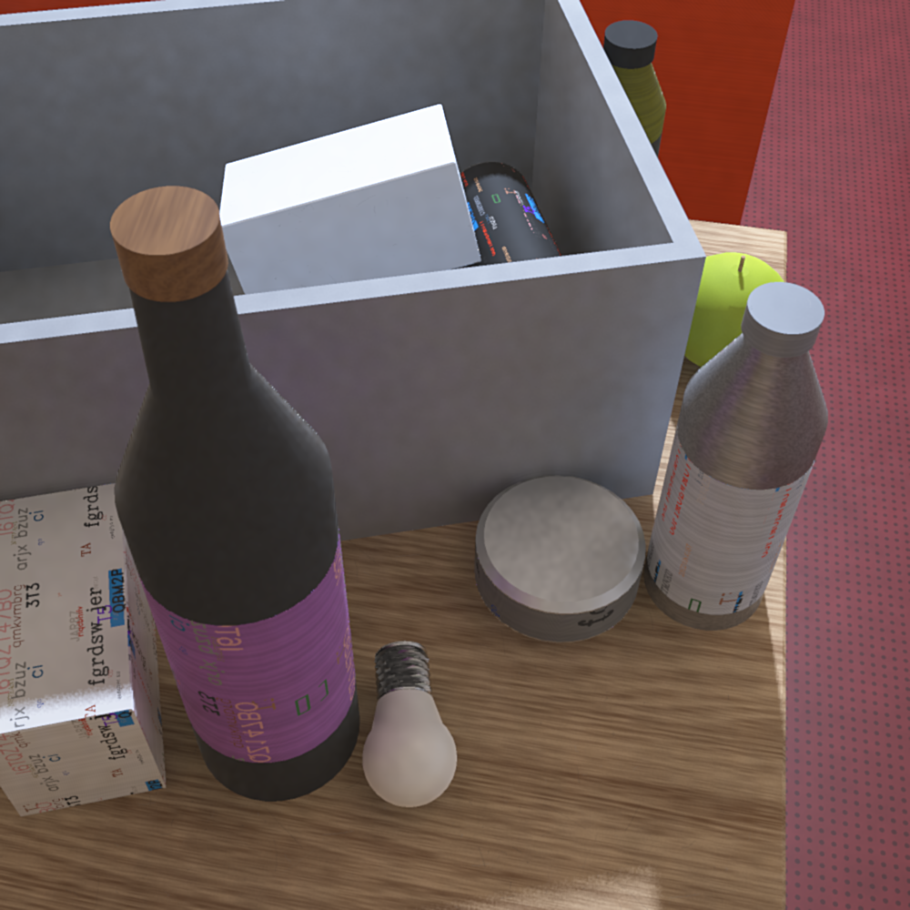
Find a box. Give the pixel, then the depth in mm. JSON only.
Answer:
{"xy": [349, 207], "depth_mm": 584}

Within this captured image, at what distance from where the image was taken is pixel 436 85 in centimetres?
71.3

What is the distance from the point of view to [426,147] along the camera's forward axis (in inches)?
23.41

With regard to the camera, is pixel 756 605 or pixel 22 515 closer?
pixel 22 515

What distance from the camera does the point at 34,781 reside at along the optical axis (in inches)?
19.89

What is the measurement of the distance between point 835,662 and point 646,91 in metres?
1.048

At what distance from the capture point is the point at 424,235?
59.7 centimetres

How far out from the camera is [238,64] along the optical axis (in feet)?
2.224

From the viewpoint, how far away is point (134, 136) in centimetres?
70.0

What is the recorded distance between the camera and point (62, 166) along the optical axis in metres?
0.706

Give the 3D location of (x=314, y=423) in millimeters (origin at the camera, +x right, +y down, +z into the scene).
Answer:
(-66, -15, 552)

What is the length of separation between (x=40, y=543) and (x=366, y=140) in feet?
0.867

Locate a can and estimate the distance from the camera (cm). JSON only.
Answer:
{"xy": [559, 558], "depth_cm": 57.8}

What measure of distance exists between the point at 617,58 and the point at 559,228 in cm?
10.7

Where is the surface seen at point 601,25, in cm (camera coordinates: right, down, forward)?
(13.2, -38.8, 106.5)

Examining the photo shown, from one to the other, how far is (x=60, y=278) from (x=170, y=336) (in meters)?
0.452

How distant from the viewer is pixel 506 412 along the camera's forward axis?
572 mm

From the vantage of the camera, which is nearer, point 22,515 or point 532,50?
point 22,515

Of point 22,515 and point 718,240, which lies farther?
point 718,240
